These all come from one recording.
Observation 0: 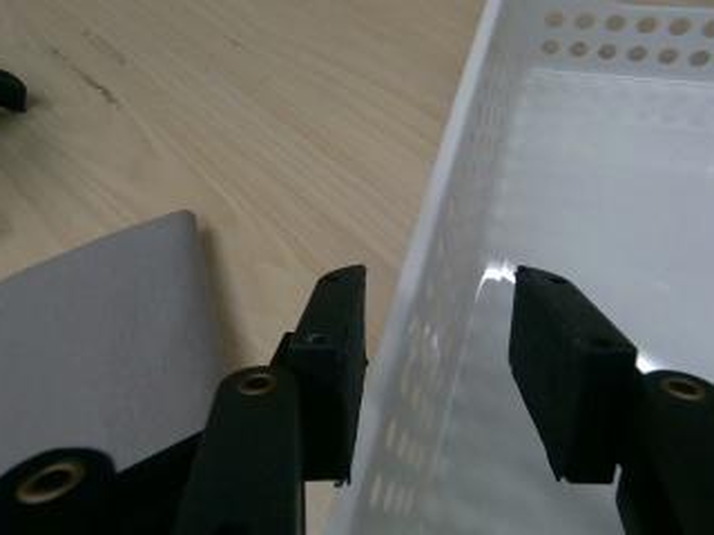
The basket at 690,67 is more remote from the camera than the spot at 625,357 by 160mm.
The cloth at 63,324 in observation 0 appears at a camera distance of 206mm.
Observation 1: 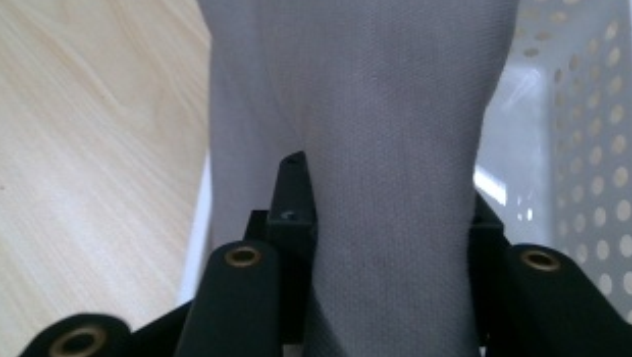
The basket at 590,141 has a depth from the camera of 210mm.
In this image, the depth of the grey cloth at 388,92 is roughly 78mm.
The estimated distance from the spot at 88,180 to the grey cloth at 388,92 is 218mm.
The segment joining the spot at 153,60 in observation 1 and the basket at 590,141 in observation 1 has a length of 241mm.
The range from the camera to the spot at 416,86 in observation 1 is 78mm.
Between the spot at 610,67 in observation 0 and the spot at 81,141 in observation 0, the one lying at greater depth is the spot at 81,141 in observation 0.
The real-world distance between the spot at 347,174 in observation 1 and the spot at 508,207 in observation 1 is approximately 187mm.
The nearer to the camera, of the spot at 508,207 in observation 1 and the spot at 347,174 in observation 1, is the spot at 347,174 in observation 1.
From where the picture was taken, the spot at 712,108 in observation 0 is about 223mm away.
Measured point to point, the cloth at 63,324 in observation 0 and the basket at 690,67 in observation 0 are 310mm apart.
